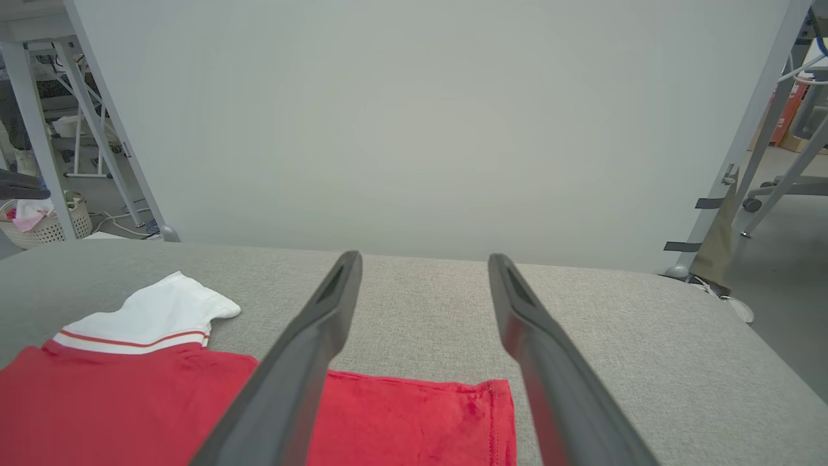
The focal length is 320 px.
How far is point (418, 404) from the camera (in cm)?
24.6
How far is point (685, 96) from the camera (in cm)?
47.7
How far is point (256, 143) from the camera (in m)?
0.638
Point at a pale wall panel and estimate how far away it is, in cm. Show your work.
Pixel: (420, 129)
Endpoints: (129, 136), (734, 136)
Apparent span = 734 - 129 = 605 px
Real span ~ 117.0 cm
Depth = focal length * real span / apparent span = 320 * 117.0 / 605 = 61.9 cm
